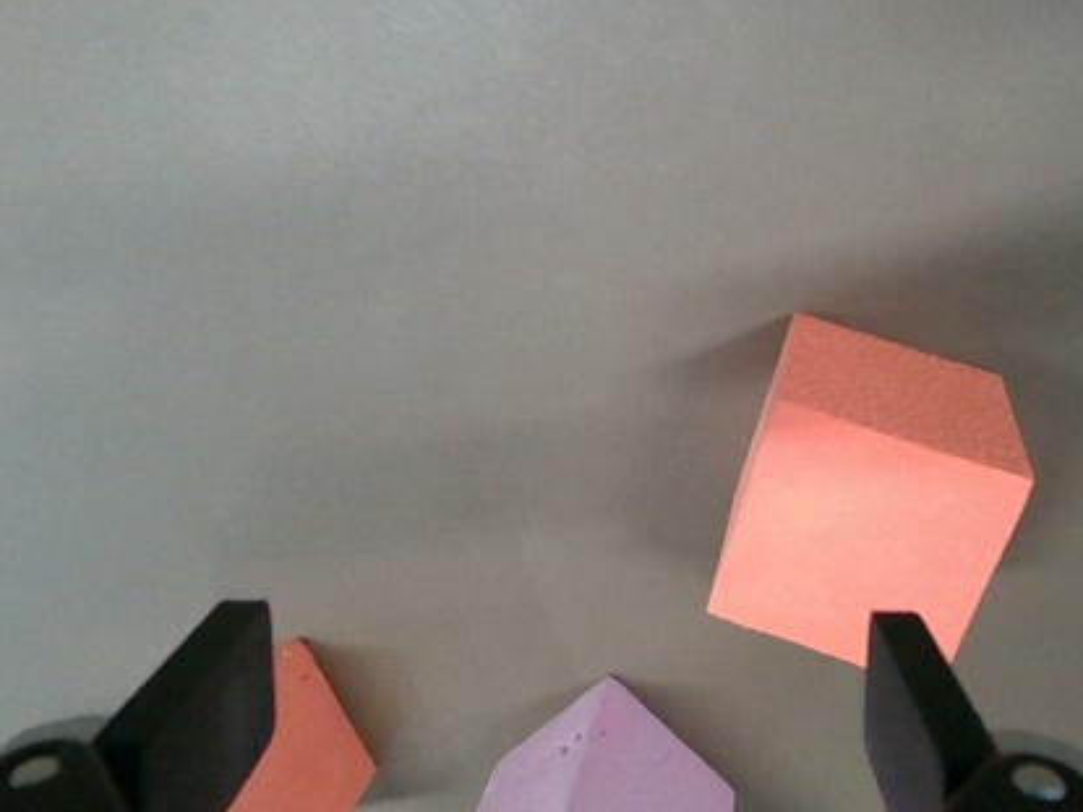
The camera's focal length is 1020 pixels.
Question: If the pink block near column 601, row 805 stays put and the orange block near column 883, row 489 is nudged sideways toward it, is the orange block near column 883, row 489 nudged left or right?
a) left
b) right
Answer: a

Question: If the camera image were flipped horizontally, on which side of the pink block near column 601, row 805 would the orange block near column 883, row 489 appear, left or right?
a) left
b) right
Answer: a

